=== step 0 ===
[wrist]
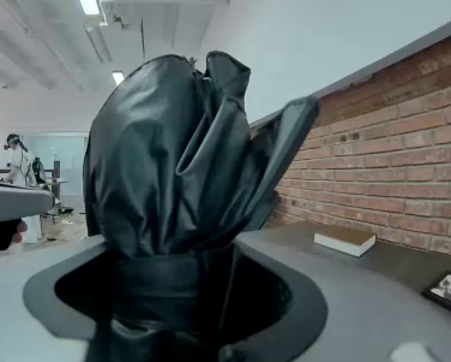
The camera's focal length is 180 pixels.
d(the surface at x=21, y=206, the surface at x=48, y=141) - 5.02 m
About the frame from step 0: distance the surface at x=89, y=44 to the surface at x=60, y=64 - 0.96 m
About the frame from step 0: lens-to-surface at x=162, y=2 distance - 1.48 m
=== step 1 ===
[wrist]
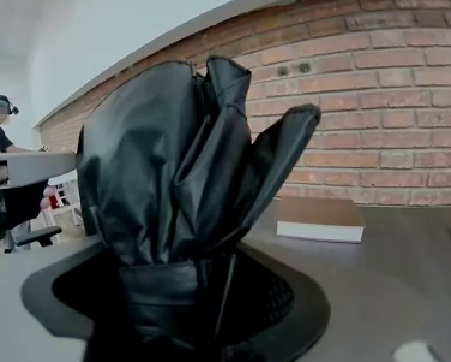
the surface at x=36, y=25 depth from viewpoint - 1.09 m
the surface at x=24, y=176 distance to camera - 0.10 m
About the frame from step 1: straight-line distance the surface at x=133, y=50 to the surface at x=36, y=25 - 2.98 m
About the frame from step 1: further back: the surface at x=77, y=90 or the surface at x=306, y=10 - the surface at x=77, y=90
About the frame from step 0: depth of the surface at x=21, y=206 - 0.12 m
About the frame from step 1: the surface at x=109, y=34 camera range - 0.61 m
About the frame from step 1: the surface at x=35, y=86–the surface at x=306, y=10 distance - 3.44 m
